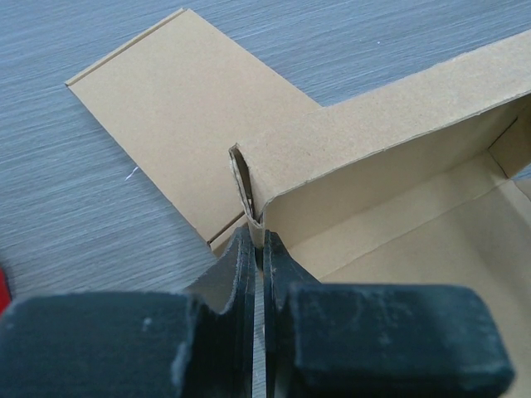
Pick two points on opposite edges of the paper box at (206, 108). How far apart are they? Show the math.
Physical span ≈ 12.9 cm
Endpoints: (141, 167), (259, 61)
Span in pixels = sqrt((259 - 141)^2 + (167 - 61)^2) = 159 px
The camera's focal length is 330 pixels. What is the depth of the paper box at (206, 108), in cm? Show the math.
Distance = focal length * physical span / span in pixels = 330 * 12.9 / 159 = 26.8 cm
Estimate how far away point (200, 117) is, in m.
0.249
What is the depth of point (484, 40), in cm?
30.6
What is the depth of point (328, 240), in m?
0.229
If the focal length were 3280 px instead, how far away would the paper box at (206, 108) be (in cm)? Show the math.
Distance = focal length * physical span / span in pixels = 3280 * 12.9 / 159 = 266.1 cm
